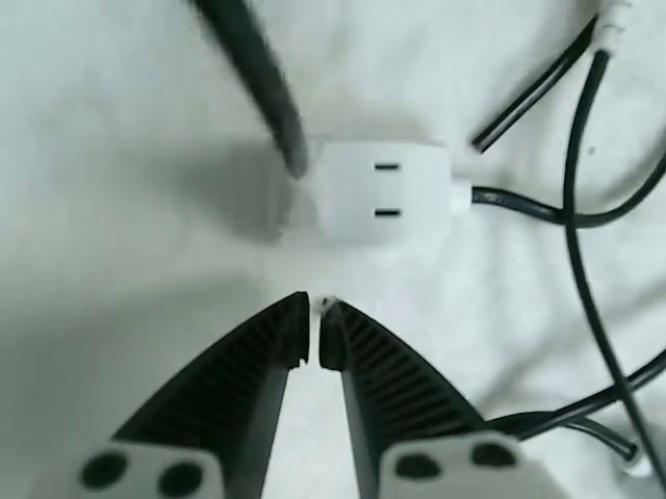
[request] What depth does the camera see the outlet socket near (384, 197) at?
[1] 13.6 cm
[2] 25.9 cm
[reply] [1]
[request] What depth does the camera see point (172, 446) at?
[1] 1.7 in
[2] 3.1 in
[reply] [2]
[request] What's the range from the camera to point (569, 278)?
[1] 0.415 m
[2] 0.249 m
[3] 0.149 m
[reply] [3]
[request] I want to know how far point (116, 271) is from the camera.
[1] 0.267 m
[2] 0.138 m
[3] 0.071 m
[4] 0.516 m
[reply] [2]
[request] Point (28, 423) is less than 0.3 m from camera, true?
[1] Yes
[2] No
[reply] [1]
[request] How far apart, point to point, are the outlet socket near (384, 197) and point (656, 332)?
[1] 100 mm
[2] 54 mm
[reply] [1]
